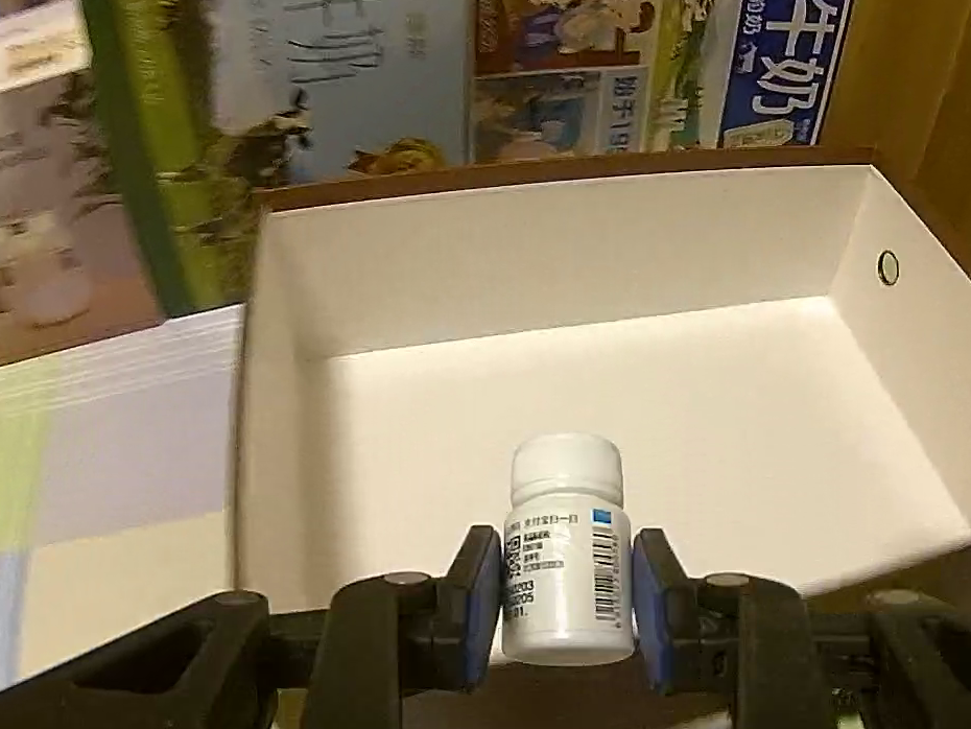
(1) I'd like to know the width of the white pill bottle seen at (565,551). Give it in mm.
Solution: 23 millimeters
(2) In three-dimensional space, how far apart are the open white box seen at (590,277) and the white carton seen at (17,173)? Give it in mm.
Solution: 329 millimeters
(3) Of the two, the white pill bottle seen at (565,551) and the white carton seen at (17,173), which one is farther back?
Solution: the white carton
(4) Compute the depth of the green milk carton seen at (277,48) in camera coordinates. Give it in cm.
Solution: 35.7 centimeters
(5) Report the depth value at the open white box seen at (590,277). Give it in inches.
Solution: 17.2 inches
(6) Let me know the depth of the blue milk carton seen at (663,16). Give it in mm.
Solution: 466 millimeters
